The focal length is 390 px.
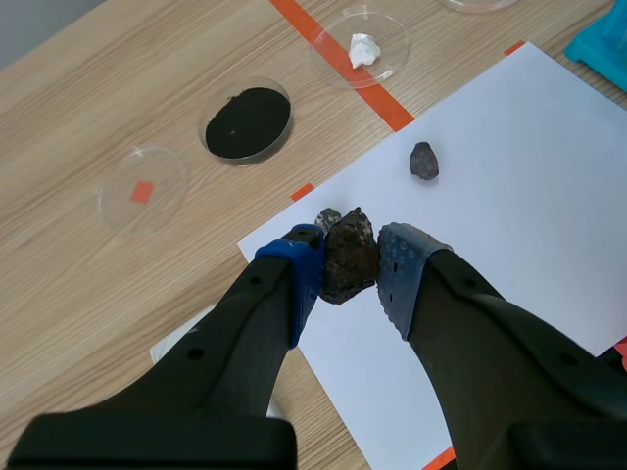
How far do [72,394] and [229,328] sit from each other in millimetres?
285

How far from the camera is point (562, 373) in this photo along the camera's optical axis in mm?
70

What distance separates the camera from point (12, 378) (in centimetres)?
30.8

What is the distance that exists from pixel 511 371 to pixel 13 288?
404 millimetres

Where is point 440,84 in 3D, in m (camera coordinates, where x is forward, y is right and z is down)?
(0.319, 0.103, -0.131)

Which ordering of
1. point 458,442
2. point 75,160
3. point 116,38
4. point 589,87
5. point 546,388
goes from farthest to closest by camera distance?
point 116,38 → point 75,160 → point 589,87 → point 458,442 → point 546,388

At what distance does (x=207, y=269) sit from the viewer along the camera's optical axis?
12.00 inches

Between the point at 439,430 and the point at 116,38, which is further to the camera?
the point at 116,38

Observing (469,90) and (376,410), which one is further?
(469,90)

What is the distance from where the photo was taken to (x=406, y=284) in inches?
4.77

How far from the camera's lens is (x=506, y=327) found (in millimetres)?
82

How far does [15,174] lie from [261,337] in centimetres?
42.2

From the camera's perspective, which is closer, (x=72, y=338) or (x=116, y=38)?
(x=72, y=338)

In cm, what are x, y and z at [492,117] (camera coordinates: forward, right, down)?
(29.8, 13.6, -9.7)

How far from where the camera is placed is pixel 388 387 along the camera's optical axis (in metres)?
0.246

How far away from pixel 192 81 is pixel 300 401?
314 millimetres

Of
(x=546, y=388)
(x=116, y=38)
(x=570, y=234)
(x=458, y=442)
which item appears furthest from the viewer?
(x=116, y=38)

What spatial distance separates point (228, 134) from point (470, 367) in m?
0.305

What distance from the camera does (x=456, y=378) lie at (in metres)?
0.101

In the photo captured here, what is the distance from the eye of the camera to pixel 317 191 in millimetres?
308

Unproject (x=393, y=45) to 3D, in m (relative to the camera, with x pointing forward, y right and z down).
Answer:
(0.343, 0.068, -0.177)

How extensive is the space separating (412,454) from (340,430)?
46 millimetres

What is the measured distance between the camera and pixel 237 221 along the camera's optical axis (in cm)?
31.4
